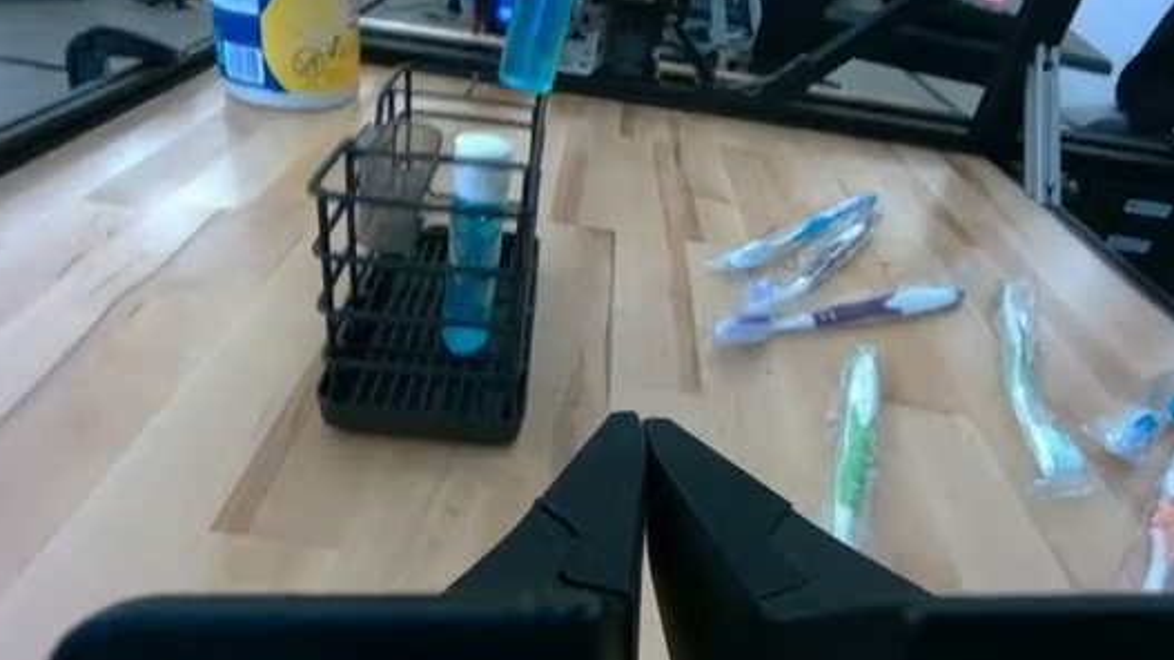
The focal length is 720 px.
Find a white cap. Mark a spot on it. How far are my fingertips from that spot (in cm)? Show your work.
Where the fingertips would meet: at (643, 446), depth ≈ 11.0 cm
White cap: at (477, 181), depth ≈ 29.7 cm
Ahead = object depth − fingertip depth = 29.7 − 11.0 = 18.7 cm
Right of the fingertips ≈ -5.1 cm
Down from the fingertips ≈ -7.6 cm
Distance = √(ahead² + right² + down²) = √(18.7² + (-5.1)² + (-7.6)²) = 20.8 cm
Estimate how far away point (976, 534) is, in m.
0.307
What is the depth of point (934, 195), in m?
0.635
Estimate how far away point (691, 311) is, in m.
0.422
